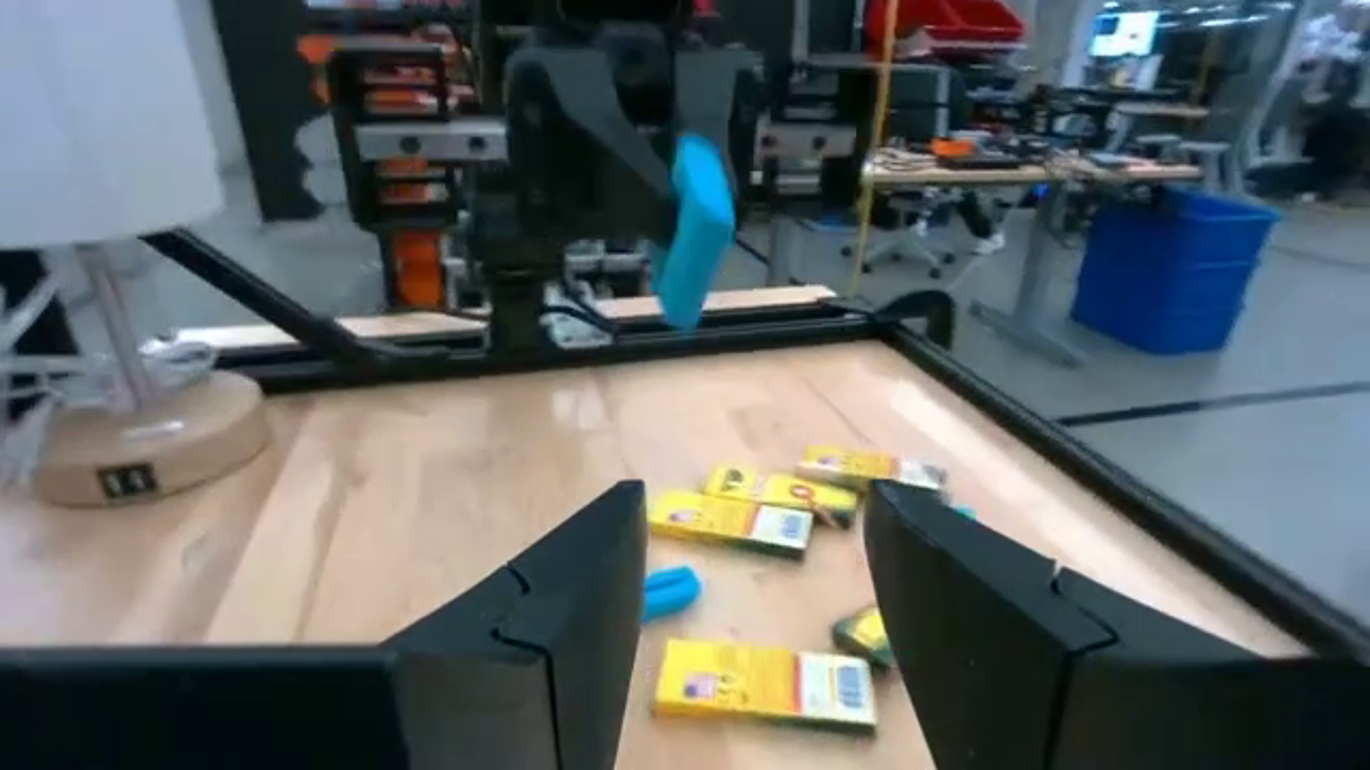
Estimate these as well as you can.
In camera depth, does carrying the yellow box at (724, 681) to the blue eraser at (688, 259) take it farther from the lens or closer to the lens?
closer

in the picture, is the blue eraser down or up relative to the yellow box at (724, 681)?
up

